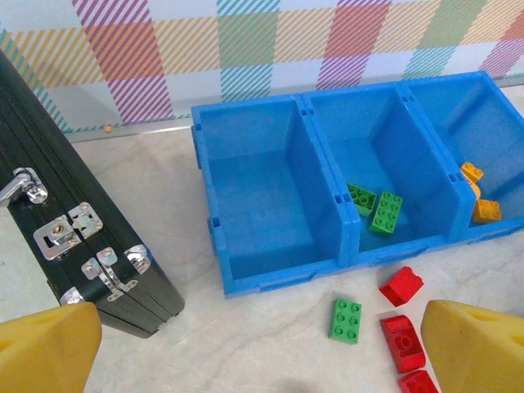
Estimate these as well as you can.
**Question:** sideways + vertical offset from gripper axis to the small green lego @ x=345, y=322
Use cm.
**Answer:** 11 cm right and 24 cm down.

**Question:** Moving forward 30 cm along where it's aimed, does the hand stay short of the blue tray @ x=279, y=159?
**Answer:** Yes.

**Question:** I want to know how far the black case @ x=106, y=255 is from the camera. Use cm.
**Answer:** Around 22 cm.

**Question:** Follow the gripper's pointing line: does it get within 4 cm of the blue tray @ x=279, y=159?
**Answer:** No.

**Question:** Sideways, where's the black case compared to the fingertips, in cm?
**Answer:** 10 cm left.

**Question:** Along the approach axis only, how far from the fingertips to the small green lego @ x=345, y=322, in cm?
**Answer:** Around 22 cm.

